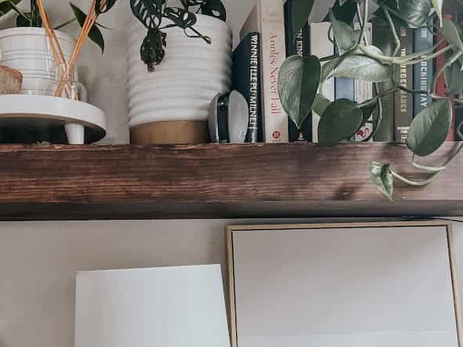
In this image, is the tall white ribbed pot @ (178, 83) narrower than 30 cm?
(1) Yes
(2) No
1
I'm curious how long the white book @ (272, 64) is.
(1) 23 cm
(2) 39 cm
1
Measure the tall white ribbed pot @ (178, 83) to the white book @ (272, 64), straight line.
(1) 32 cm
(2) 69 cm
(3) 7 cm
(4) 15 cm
4
